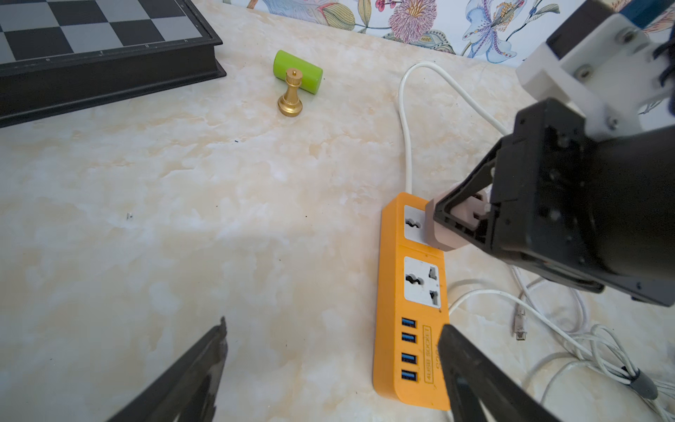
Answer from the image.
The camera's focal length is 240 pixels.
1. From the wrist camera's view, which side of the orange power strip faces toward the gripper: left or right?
left
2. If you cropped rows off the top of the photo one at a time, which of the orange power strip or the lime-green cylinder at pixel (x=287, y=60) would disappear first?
the lime-green cylinder
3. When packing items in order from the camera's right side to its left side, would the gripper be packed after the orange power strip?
yes
